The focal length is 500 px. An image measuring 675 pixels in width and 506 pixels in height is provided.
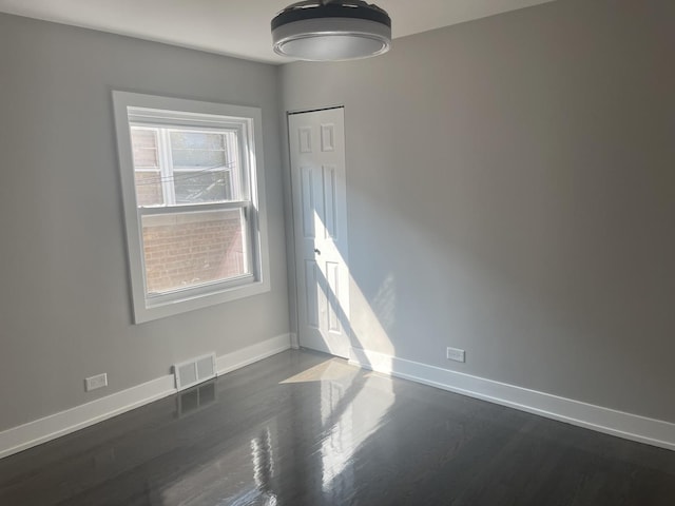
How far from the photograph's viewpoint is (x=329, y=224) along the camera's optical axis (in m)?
4.21

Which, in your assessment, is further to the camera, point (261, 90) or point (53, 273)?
point (261, 90)

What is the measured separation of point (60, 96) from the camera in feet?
9.97

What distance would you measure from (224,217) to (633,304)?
2.96 m

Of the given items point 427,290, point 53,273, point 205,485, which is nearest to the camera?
point 205,485

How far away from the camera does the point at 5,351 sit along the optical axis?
2.91 m

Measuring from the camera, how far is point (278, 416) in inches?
130

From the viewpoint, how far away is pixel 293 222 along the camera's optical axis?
4488 millimetres

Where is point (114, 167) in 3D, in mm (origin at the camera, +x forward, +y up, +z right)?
(3309, 563, -1462)

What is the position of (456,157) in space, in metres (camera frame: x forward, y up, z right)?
(3.36, 0.64, 0.79)

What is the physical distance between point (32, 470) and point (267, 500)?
1.39 metres

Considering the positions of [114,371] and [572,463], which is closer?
[572,463]

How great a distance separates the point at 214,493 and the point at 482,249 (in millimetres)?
2153

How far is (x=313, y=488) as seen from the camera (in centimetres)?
251

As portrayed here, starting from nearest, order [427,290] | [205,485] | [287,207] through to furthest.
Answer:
[205,485]
[427,290]
[287,207]

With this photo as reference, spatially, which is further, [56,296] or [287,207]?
[287,207]

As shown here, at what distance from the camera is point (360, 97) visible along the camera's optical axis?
380 centimetres

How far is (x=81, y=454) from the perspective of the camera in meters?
2.94

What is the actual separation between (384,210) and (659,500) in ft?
7.75

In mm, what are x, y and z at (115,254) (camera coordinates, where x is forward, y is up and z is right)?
(3365, -11, -1480)

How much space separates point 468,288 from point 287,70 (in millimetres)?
2367

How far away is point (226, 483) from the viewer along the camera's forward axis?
259 centimetres

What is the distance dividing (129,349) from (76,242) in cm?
82
